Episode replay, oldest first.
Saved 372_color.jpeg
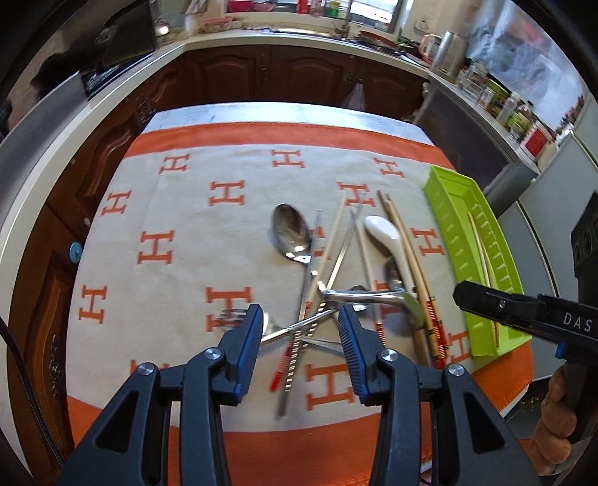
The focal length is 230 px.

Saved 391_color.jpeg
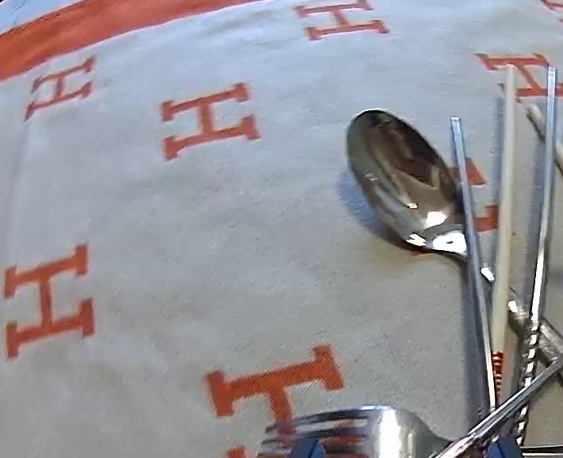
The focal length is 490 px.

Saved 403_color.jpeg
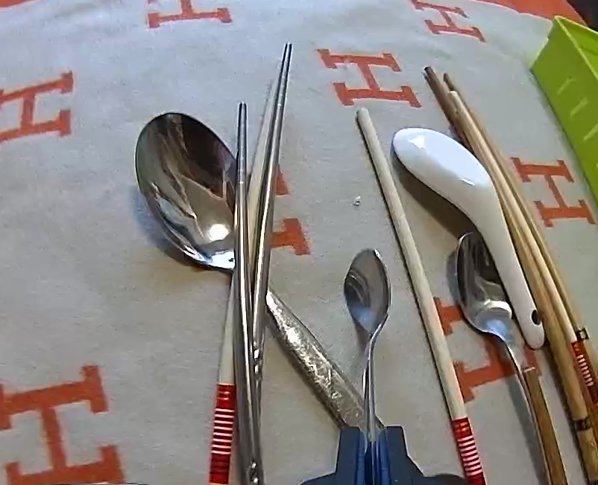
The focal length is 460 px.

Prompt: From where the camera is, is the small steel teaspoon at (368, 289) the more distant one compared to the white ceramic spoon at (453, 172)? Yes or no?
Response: No

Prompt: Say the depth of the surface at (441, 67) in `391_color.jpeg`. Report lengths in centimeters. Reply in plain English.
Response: It's about 25.4 cm away.

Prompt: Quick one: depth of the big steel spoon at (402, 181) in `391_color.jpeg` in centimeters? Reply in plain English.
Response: Depth: 18.9 cm.

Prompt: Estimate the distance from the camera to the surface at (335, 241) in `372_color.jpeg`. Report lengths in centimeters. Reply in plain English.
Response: 26.9 cm, roughly.

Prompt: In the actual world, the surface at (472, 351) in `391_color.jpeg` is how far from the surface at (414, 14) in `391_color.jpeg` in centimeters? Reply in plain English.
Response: Straight line: 22.2 cm.

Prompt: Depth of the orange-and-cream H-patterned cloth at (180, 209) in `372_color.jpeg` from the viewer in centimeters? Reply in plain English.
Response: Around 26.3 cm.

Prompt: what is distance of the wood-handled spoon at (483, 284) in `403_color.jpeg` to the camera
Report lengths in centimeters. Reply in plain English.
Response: 18.8 cm.

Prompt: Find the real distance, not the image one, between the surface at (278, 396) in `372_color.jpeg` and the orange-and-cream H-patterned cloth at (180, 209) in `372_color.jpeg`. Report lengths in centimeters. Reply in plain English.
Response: Estimated: 24.4 cm.

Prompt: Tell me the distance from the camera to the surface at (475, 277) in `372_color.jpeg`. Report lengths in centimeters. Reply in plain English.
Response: 22.7 cm or so.

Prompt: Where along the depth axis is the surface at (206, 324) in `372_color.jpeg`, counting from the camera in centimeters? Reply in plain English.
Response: The camera is 20.4 cm from the surface at (206, 324) in `372_color.jpeg`.

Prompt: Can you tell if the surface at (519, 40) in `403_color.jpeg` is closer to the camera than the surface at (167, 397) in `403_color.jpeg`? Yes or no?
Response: No

